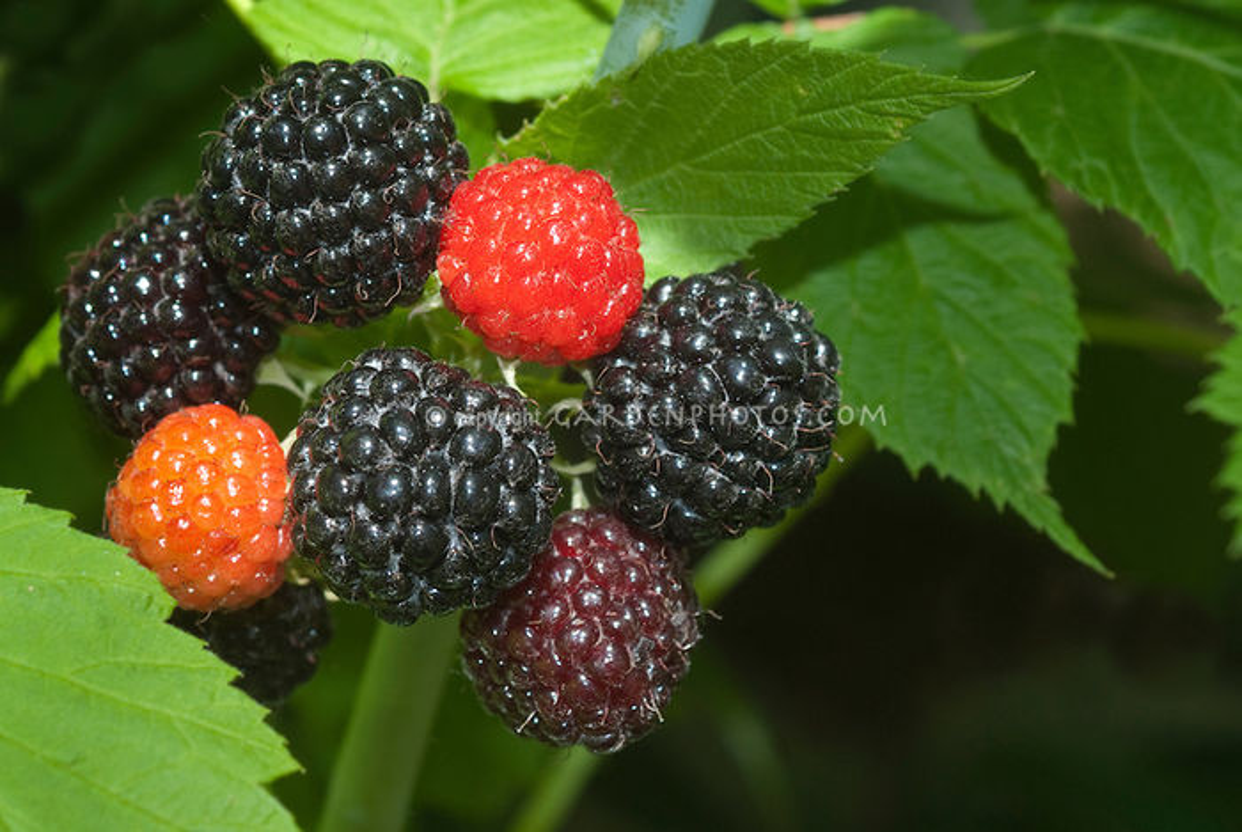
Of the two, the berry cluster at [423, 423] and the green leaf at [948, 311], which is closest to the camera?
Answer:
The berry cluster
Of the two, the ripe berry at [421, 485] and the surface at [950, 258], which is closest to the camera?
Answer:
The ripe berry at [421, 485]
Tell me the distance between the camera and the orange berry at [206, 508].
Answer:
10 cm
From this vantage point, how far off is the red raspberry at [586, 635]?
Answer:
10 cm
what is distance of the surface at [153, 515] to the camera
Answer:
10 cm
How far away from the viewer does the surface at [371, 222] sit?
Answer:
10 cm
